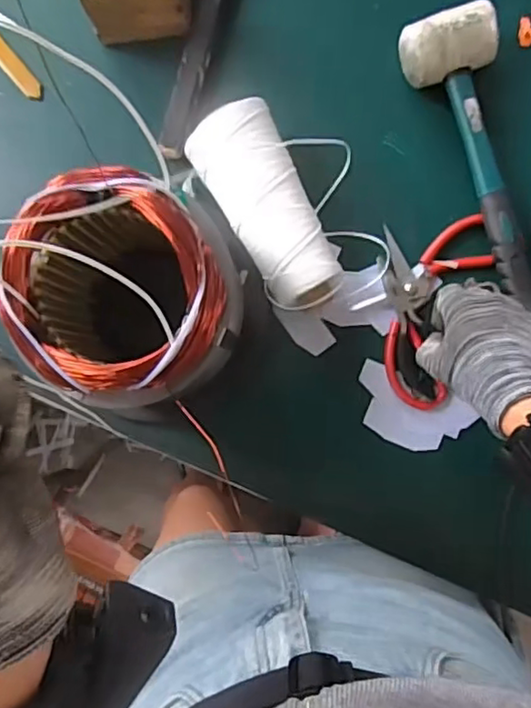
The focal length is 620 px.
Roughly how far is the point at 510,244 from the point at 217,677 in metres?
0.40

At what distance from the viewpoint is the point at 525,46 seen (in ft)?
1.85

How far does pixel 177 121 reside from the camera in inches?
22.10

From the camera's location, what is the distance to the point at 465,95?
0.54m

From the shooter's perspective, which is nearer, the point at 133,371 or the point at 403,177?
the point at 133,371

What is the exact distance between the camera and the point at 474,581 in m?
0.55

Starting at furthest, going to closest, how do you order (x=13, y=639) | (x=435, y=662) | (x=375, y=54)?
1. (x=375, y=54)
2. (x=435, y=662)
3. (x=13, y=639)

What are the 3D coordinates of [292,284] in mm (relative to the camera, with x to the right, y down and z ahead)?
(22, -54, 517)

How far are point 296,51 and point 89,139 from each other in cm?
20.3

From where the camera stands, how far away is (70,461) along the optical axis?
1265 millimetres

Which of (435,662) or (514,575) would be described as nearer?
(435,662)

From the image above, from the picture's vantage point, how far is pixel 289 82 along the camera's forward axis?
58.1 cm

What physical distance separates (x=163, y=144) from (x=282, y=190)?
0.12 m

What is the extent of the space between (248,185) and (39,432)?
35.76 inches

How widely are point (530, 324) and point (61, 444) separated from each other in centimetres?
102.6

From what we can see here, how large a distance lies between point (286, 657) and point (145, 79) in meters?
0.51

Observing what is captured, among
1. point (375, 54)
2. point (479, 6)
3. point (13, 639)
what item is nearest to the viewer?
point (13, 639)

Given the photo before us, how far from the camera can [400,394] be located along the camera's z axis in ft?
1.81

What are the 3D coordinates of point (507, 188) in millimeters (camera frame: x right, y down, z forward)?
(201, -134, 540)

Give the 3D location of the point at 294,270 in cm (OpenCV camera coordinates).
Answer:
(2.3, -6.4, 51.3)

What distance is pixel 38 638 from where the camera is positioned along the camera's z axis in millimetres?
188

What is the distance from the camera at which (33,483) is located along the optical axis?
0.22 meters

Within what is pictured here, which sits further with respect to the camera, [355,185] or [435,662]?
[355,185]
